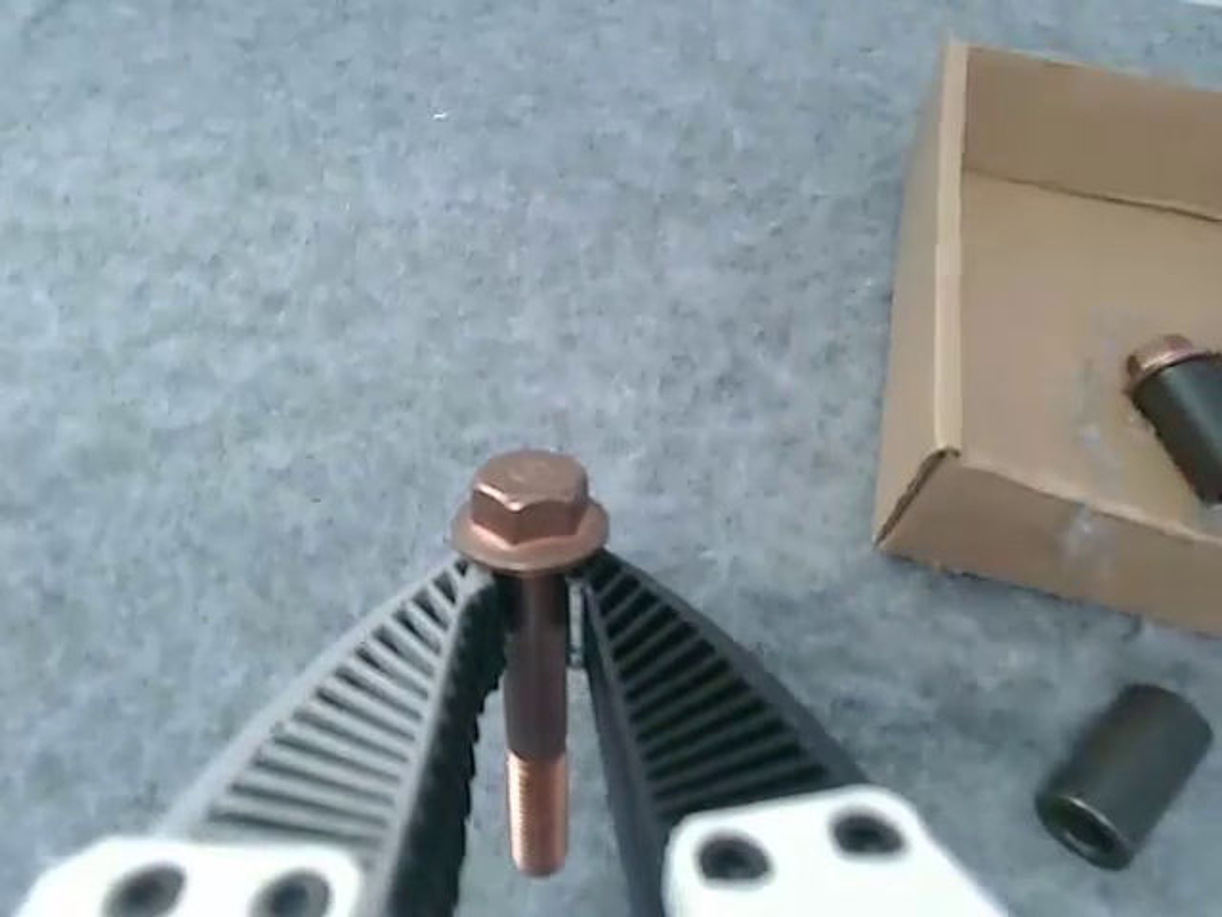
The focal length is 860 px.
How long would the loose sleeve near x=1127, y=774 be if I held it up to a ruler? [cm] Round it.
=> 4 centimeters.
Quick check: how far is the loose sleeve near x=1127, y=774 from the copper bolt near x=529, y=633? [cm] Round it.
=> 11 centimeters.
